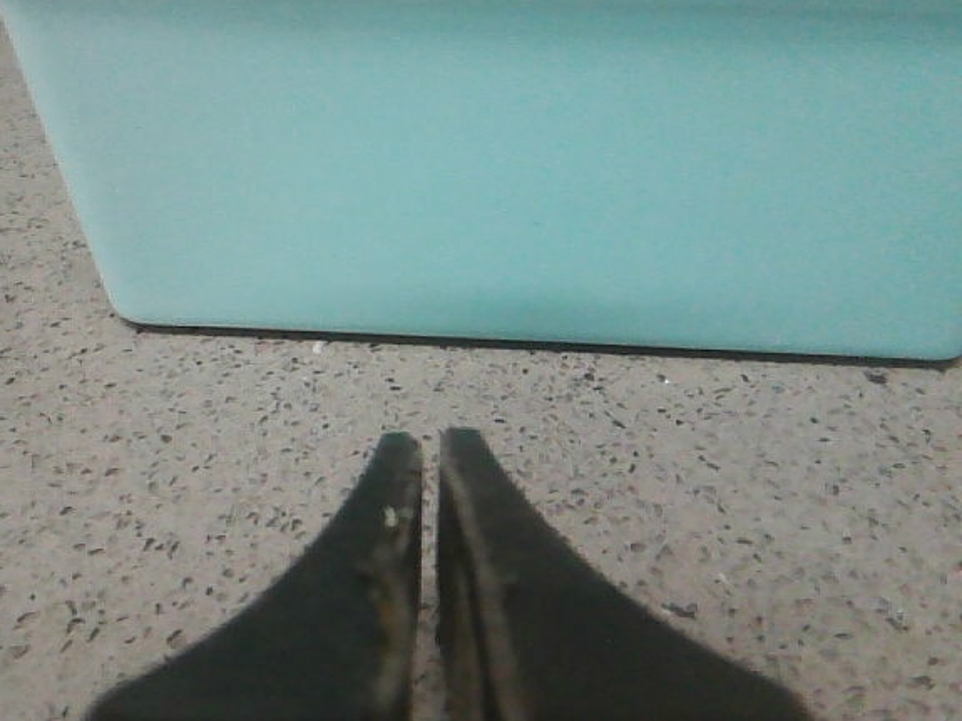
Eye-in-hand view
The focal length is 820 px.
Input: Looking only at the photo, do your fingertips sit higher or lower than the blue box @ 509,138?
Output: The fingertips are lower in the photo.
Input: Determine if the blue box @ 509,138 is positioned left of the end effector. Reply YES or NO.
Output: NO
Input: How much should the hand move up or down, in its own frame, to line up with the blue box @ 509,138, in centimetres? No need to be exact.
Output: Shift 4 centimetres up.
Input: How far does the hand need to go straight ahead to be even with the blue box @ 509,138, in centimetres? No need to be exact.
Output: Close to 7 centimetres.
